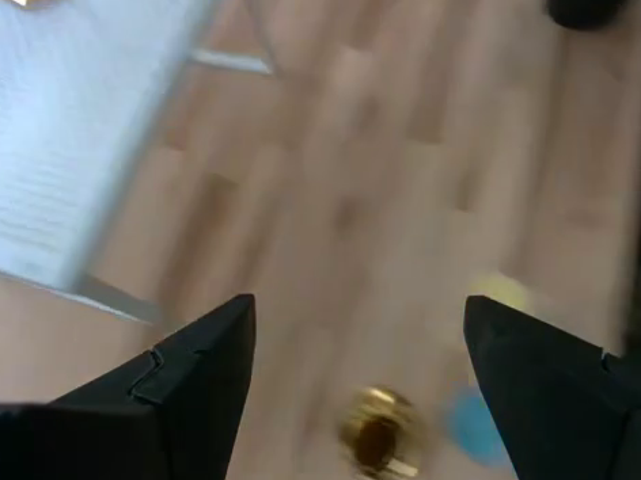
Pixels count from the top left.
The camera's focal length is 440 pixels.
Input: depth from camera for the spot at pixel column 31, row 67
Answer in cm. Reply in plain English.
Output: The spot at pixel column 31, row 67 has a depth from the camera of 34.7 cm.
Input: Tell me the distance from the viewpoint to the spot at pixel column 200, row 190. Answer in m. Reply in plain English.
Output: Seen from the camera, the spot at pixel column 200, row 190 lies at a depth of 0.466 m.
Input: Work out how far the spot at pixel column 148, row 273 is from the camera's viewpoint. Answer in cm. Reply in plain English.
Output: The spot at pixel column 148, row 273 lies at roughly 44.0 cm from the camera.
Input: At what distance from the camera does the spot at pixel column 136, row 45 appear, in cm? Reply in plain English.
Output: Relative to the camera, the spot at pixel column 136, row 45 sits at a depth of 33.8 cm.
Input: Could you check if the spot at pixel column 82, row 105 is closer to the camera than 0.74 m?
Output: Yep.
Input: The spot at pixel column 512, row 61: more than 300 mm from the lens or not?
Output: Yep.
